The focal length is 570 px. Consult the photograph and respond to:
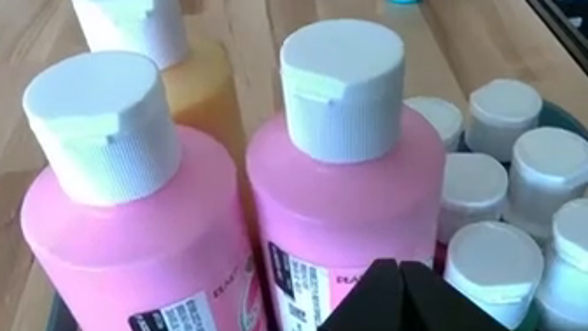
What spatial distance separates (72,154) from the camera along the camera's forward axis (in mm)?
113

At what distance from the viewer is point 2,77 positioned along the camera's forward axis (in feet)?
1.49

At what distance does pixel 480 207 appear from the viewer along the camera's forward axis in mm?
176

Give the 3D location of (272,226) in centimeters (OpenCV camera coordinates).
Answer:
(-0.5, 1.4, 13.0)

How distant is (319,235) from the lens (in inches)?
4.78

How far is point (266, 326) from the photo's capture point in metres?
0.16

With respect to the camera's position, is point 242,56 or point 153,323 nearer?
point 153,323

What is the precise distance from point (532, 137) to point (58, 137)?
15.3 cm

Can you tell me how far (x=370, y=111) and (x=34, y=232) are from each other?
0.07 metres

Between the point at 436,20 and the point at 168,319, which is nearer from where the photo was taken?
the point at 168,319

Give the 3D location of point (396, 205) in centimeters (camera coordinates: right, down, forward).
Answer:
(2.2, 0.9, 12.0)

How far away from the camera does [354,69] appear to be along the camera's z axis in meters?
0.12

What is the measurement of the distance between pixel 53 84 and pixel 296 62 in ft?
0.16

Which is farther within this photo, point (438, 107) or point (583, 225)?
point (438, 107)

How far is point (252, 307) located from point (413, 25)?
375 mm

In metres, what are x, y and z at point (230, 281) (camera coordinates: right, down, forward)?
(-0.015, 0.027, 0.132)

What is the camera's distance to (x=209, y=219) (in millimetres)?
121

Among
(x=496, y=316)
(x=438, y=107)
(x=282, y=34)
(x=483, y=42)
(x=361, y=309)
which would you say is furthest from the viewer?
(x=282, y=34)

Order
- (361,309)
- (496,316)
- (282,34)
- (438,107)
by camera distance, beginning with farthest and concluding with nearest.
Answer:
(282,34) → (438,107) → (496,316) → (361,309)

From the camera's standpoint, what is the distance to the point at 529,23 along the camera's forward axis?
1.504 ft

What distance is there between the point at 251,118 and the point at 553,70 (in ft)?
0.73

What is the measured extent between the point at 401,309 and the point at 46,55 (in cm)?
46.0

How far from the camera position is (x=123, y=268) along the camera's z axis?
0.379 ft
